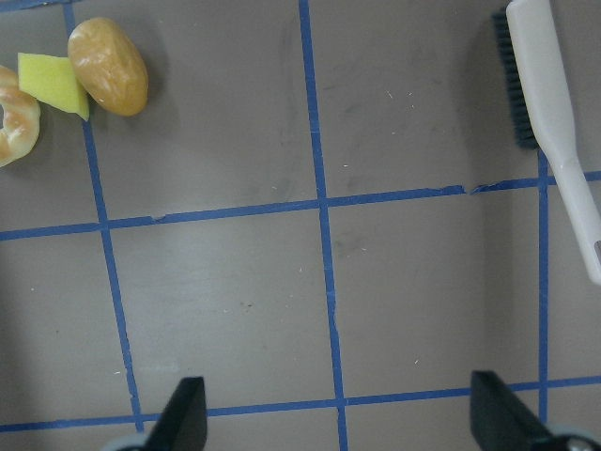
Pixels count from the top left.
State the lateral offset of the brush handle located at column 573, row 185 with respect to the gripper tips. Use a full sentence. Answer: The left-right offset of the brush handle located at column 573, row 185 with respect to the end effector is 23.7cm right.
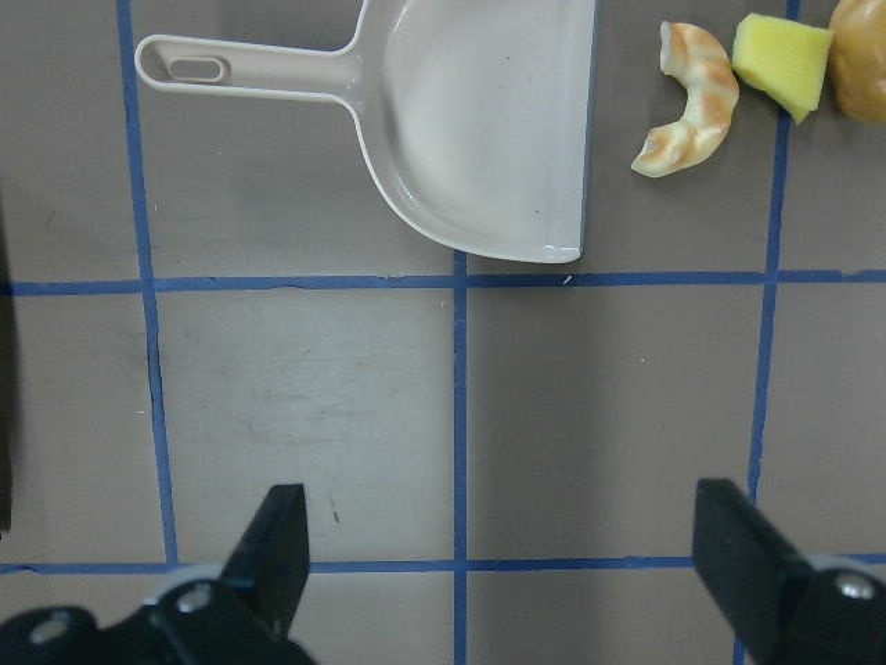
State the lateral offset of the dustpan handle located at column 191, row 65 with respect to the gripper tips. Use a full sentence. Answer: The left-right offset of the dustpan handle located at column 191, row 65 with respect to the end effector is 18.4cm left.
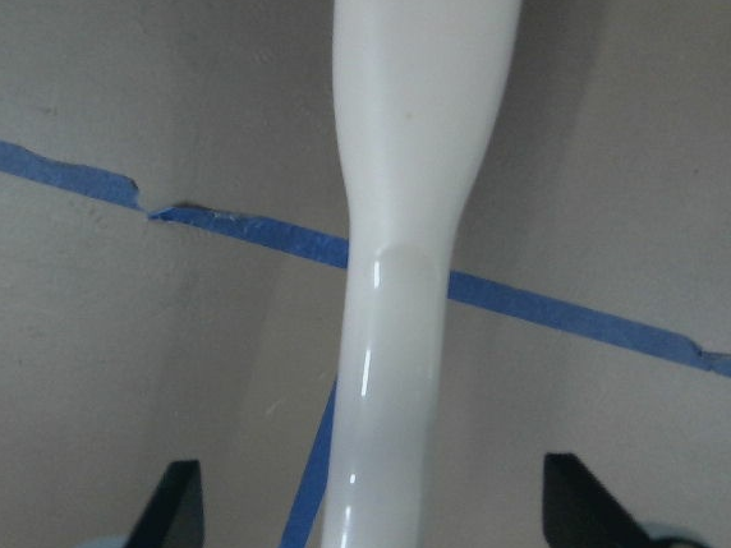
State the lateral offset of the brush handle located at column 426, row 21 with respect to the gripper tips. Use a full sentence. Answer: The left-right offset of the brush handle located at column 426, row 21 with respect to the end effector is 0.9cm right.
